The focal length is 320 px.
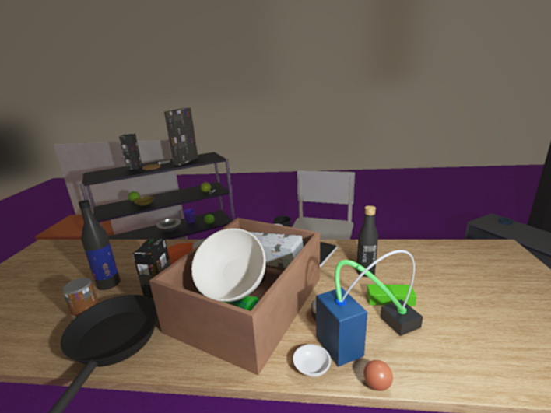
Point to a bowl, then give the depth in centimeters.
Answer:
(229, 265), 89.4 centimeters

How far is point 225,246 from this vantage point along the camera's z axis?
900 millimetres

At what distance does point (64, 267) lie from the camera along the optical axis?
1.174 metres

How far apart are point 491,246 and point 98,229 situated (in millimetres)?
1351

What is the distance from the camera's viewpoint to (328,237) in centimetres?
224.6

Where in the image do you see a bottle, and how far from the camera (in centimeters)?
(98,250), 98.3 centimeters

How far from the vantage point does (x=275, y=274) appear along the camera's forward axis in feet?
3.517

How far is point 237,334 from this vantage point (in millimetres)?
695

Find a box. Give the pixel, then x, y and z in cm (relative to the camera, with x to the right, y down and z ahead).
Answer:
[151, 262], at (-36.9, 16.7, 93.0)

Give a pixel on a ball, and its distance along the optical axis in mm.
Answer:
(378, 375), 649 mm

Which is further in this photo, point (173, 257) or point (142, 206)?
point (142, 206)

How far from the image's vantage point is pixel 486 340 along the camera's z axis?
78.6cm

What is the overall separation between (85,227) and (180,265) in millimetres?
358

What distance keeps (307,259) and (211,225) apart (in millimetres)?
1275

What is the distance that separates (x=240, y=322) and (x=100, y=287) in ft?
2.032

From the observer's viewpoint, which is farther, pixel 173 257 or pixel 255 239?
pixel 173 257

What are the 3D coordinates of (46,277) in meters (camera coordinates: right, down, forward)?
(-0.829, 0.257, 1.121)

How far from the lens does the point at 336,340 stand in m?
0.708

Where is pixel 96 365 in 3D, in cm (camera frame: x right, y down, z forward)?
(-41.3, 36.6, 71.6)

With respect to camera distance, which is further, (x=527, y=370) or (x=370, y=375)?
(x=527, y=370)

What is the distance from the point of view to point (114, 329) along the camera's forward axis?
2.824 feet
